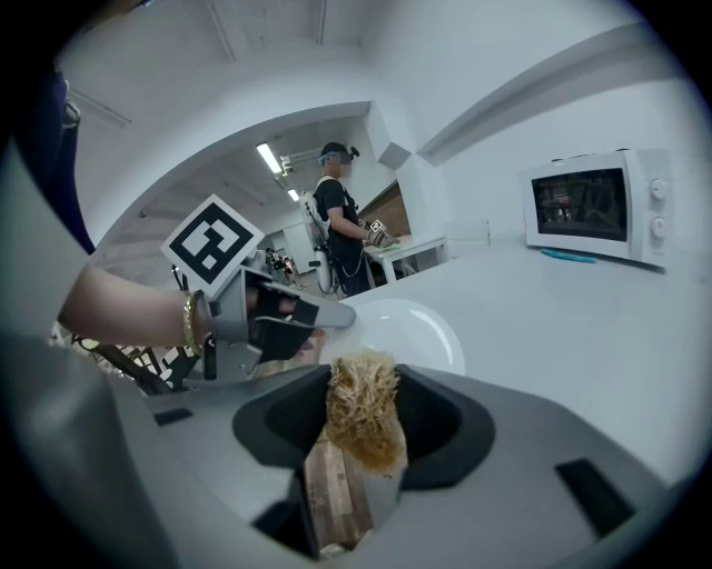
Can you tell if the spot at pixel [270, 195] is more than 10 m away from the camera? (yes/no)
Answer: no
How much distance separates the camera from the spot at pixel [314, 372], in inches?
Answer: 4 in
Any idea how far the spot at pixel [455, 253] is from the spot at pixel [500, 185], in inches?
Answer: 21 in
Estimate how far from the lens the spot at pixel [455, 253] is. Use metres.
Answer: 1.03 m
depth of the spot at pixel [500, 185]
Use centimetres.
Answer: 75 cm
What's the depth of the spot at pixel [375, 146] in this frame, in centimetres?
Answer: 140 cm
